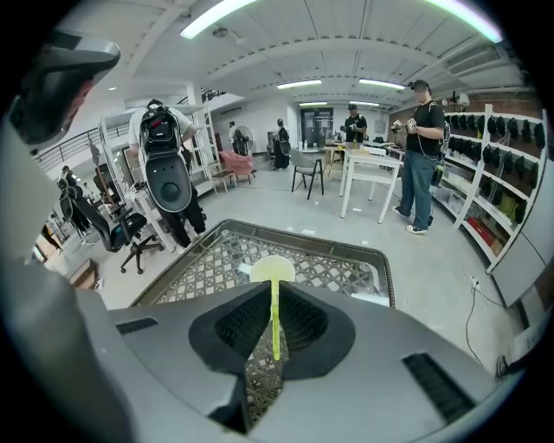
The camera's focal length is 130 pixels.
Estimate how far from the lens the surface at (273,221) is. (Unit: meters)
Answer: Its depth is about 1.55 meters.
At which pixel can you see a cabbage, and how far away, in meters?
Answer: No cabbage in view, so I can't say.
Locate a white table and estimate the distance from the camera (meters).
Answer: (368,168), 1.37 meters
